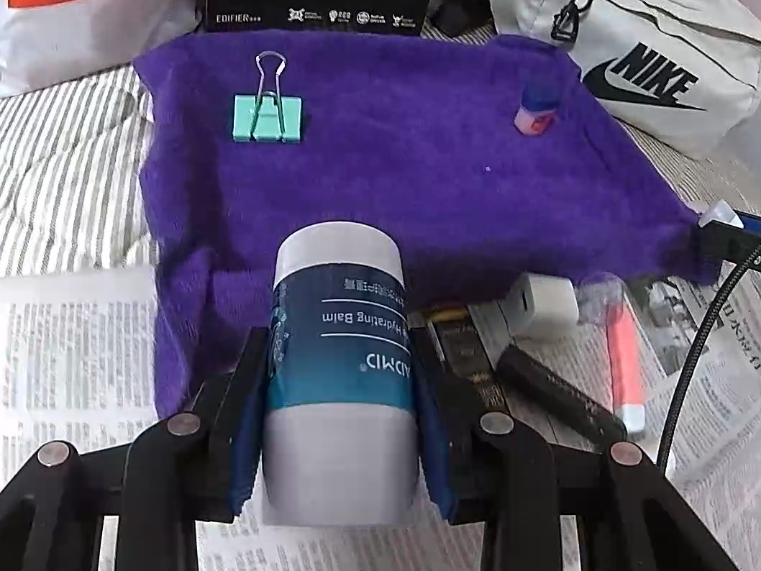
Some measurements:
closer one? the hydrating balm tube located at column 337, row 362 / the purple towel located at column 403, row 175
Pretty sure it's the hydrating balm tube.
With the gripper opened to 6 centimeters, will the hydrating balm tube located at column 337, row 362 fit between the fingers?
Yes.
